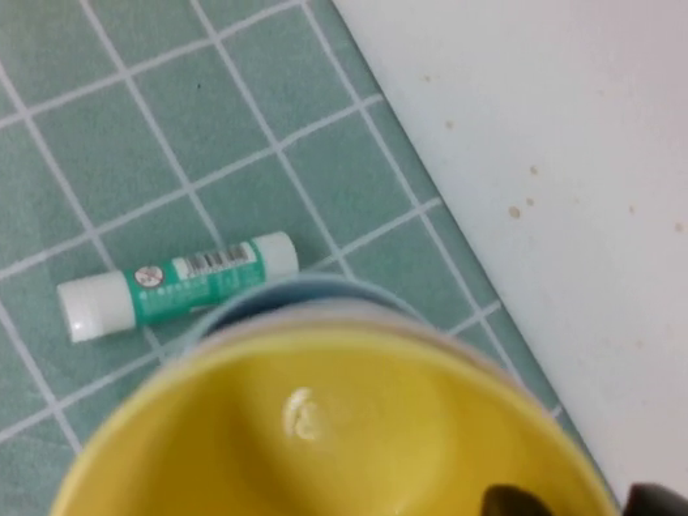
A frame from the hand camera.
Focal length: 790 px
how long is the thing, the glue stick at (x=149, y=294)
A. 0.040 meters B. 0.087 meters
B. 0.087 meters
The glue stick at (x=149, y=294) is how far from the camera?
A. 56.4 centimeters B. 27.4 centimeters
B. 27.4 centimeters
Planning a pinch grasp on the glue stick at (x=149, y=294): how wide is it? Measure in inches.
0.8 inches.
